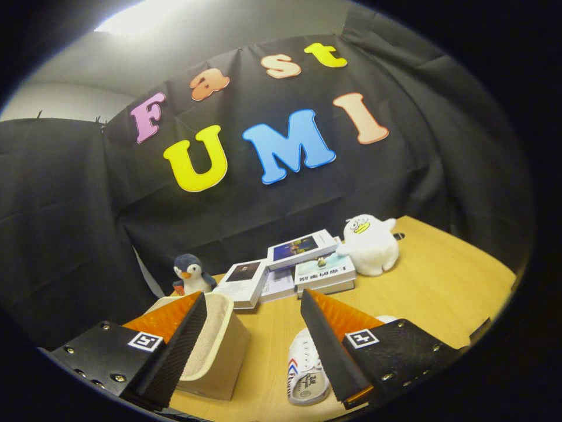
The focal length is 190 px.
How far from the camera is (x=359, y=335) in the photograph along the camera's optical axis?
0.068 m

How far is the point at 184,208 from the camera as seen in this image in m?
0.916

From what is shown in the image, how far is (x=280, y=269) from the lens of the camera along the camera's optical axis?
0.611 m

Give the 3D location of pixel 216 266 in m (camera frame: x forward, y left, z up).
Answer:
(0.973, 0.349, -0.350)

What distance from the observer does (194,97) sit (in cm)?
78.9

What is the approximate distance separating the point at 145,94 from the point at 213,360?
4.814ft

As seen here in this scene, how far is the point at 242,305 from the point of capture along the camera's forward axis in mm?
479

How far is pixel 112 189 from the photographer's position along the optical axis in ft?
2.789

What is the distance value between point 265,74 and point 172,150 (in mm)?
676

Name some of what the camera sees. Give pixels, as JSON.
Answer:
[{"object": "beige storage box", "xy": [218, 351]}, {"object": "worktop", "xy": [429, 287]}, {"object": "white sneaker", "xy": [307, 366]}]

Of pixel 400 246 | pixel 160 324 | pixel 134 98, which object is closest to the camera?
pixel 160 324

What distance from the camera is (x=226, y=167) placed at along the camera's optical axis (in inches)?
34.07

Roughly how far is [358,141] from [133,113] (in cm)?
131.8

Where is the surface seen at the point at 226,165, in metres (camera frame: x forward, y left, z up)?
(0.863, 0.251, 0.250)

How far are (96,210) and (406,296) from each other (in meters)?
1.418

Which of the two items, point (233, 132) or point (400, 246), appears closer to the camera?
point (400, 246)

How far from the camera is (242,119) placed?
81.1 centimetres

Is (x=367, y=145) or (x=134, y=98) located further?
(x=134, y=98)
